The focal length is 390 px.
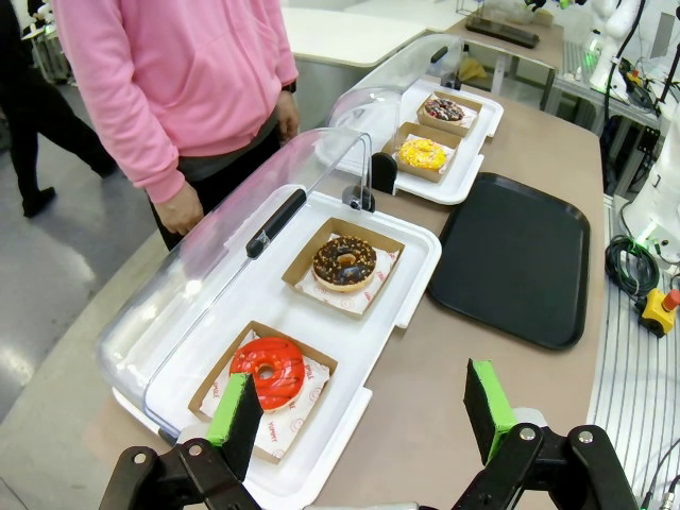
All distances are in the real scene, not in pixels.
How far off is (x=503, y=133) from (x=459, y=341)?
589 millimetres

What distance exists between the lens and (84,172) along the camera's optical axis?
212.6 centimetres

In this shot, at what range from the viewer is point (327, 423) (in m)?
0.430

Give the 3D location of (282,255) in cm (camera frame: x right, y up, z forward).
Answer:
(-9.0, 0.8, 59.6)

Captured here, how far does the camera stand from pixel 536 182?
0.727 metres

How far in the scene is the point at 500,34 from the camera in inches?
52.56

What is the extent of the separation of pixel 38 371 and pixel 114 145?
137.7 centimetres

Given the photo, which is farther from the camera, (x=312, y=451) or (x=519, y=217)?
(x=519, y=217)

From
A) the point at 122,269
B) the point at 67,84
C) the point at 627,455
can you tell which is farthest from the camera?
the point at 67,84

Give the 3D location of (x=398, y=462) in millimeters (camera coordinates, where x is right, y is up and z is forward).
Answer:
(69, -235, 403)

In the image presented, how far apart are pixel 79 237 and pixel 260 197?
1888 millimetres

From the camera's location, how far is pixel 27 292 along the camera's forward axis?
1522mm

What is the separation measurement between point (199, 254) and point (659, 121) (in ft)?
5.572

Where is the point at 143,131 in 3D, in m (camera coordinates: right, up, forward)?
(-0.307, 0.203, 0.528)

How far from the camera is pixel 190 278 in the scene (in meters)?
0.334

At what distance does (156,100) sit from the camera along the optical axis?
55.6 cm

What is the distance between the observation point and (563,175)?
2.445 feet

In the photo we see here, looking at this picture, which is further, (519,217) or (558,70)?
(558,70)

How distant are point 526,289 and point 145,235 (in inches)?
68.38

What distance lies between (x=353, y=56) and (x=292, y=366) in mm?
1015

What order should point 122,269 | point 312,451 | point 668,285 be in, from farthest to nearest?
1. point 122,269
2. point 668,285
3. point 312,451

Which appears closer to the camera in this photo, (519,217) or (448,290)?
(448,290)

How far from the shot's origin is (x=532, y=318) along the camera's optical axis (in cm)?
52.3
